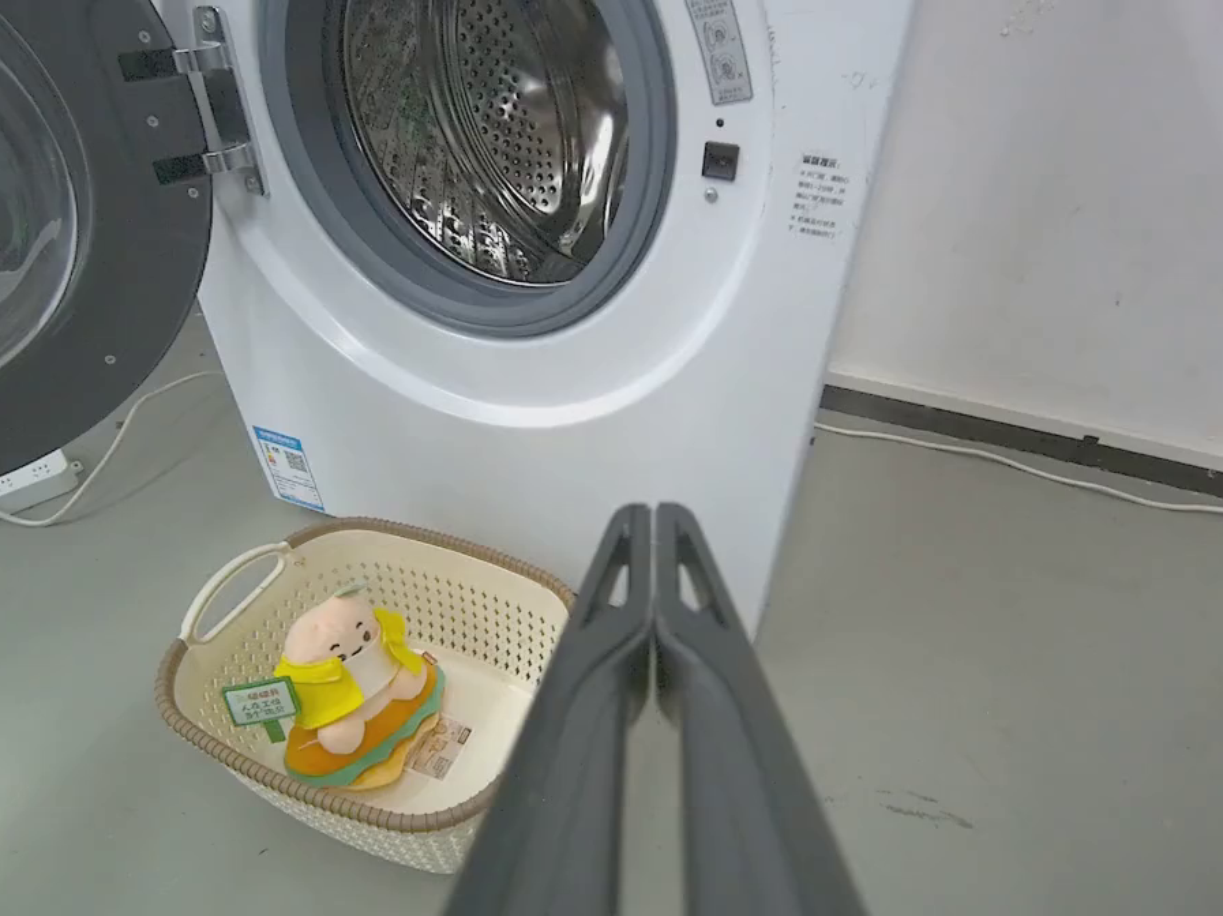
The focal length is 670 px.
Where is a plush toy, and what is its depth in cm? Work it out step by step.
Pixel: (370, 686)
Opposite edges: (283, 651), (417, 742)
Size in the image = sqrt((417 - 283)^2 + (742 - 651)^2) = 162 px
Actual size ≈ 13.9 cm
Depth = focal length * actual size / size in the image = 670 * 13.9 / 162 = 57.5 cm
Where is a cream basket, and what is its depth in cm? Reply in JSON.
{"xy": [479, 601], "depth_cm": 64.1}
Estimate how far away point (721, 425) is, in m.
0.53
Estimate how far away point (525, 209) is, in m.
0.88
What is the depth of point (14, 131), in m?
0.42
